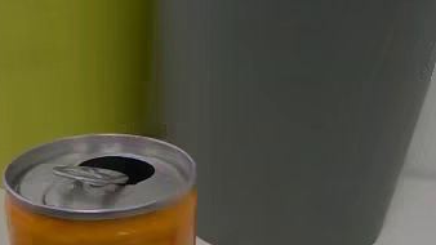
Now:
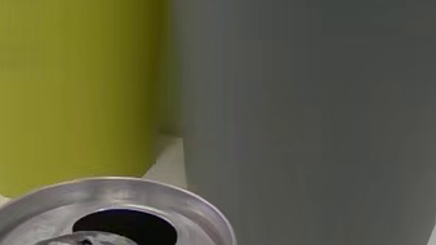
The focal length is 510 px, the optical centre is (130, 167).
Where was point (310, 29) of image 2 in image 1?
[270, 33]
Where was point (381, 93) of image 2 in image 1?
[331, 88]
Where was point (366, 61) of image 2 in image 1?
[318, 60]
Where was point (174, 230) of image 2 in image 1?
[152, 167]
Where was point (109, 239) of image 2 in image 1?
[105, 171]
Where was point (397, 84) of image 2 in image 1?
[345, 80]
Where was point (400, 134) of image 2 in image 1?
[349, 123]
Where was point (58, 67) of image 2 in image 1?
[55, 71]
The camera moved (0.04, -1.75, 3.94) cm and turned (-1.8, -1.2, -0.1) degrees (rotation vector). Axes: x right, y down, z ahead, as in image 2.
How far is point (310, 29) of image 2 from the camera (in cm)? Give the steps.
Same point in image 1: (270, 33)
Lens distortion: small
Without the rotation = (270, 33) rotated by (1.8, 1.2, 0.1) degrees = (283, 15)
Shift in x = 283 − 310 = -27 px
Pixels from centre = 283 − 130 = 153 px
Depth = (focal length × move right − pixels from centre × move ahead) / shift = (510 × 0.04 − 153 × 3.94) / (-27) = (20.4 − 602.82) / (-27) = -582.42 / (-27) = 21.6 cm
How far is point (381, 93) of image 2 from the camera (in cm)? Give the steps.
Same point in image 1: (331, 88)
Lens distortion: small
Without the rotation = (331, 88) rotated by (1.8, 1.2, 0.1) degrees = (345, 71)
Shift in x = 345 − 381 = -36 px
Pixels from centre = 345 − 130 = 215 px
Depth = (focal length × move right − pixels from centre × move ahead) / shift = (510 × 0.04 − 215 × 3.94) / (-36) = (20.4 − 847.1) / (-36) = -826.7 / (-36) = 23.0 cm
